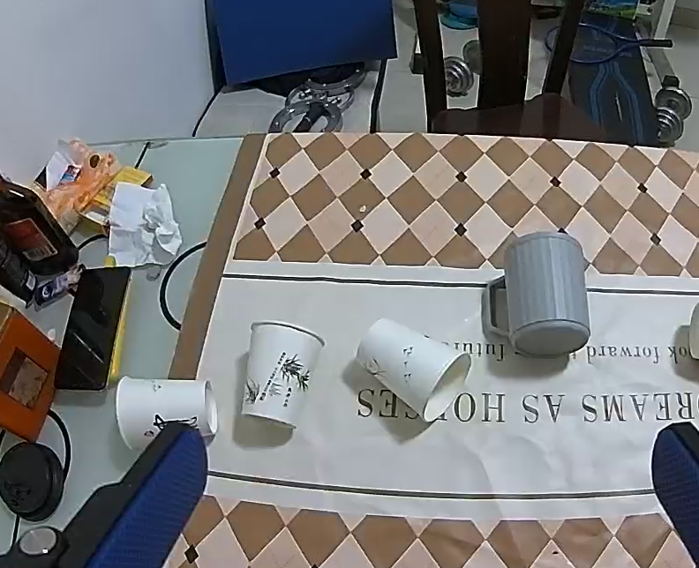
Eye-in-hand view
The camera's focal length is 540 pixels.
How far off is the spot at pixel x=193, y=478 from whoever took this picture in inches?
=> 4.6
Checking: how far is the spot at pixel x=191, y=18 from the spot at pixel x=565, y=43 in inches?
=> 34.1
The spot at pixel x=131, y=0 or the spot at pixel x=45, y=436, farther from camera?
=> spot at pixel x=131, y=0
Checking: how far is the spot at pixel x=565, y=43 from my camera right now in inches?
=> 43.0
